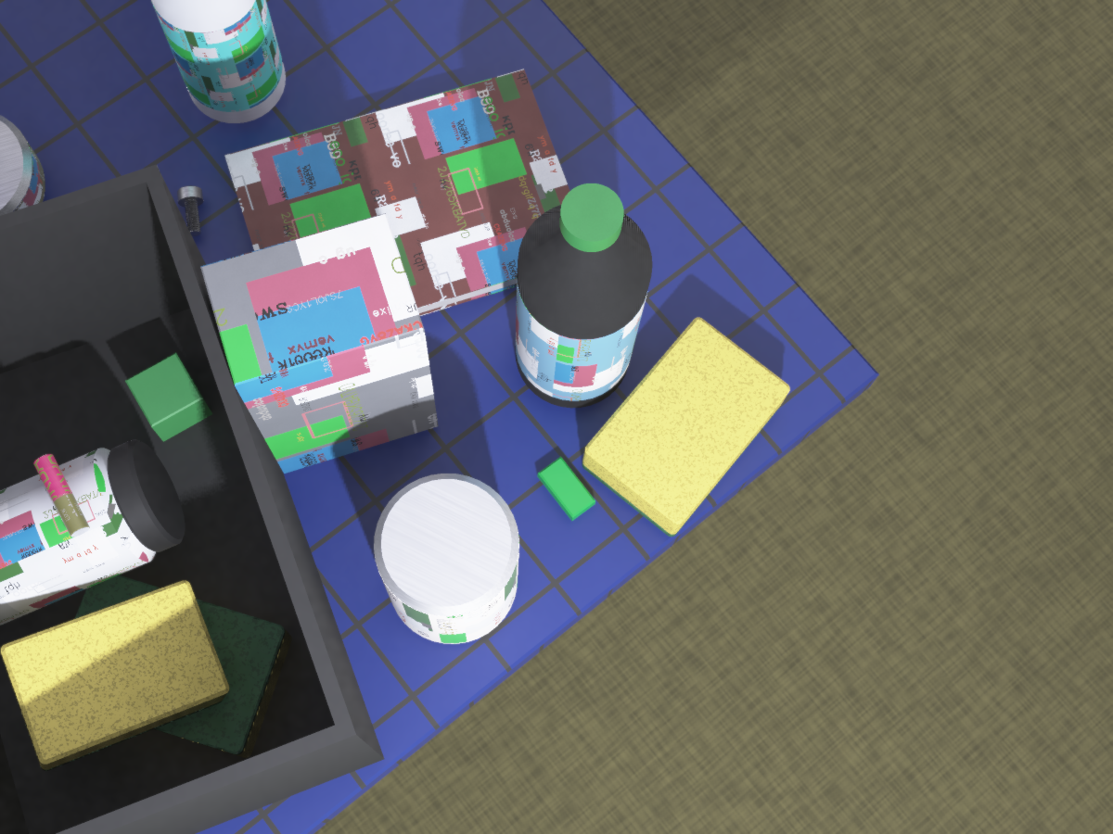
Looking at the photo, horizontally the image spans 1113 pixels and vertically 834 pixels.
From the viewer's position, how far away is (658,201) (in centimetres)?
93.8

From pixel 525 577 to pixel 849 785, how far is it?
90.7cm

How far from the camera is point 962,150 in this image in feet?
6.146

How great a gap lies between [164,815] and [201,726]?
12.2cm

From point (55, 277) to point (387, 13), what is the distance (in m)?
0.296

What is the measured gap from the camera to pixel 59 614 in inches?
33.43

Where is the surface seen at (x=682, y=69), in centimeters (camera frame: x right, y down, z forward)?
(15.9, -43.8, 189.2)

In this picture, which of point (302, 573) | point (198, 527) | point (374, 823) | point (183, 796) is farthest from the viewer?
point (374, 823)

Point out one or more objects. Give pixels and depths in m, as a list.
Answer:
- sponge [684, 426]: 0.858 m
- jar [115, 537]: 0.773 m

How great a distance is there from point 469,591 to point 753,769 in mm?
980

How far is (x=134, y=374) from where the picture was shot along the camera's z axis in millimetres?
891

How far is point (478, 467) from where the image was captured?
2.904ft

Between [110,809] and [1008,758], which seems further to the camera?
[1008,758]

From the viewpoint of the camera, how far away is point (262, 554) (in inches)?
33.97

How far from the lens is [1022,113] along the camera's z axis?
6.204 feet

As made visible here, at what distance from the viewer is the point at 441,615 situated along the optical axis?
2.473 ft

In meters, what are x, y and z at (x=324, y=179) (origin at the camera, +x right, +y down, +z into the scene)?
(-0.142, -0.146, 0.918)

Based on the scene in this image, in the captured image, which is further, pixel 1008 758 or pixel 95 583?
pixel 1008 758
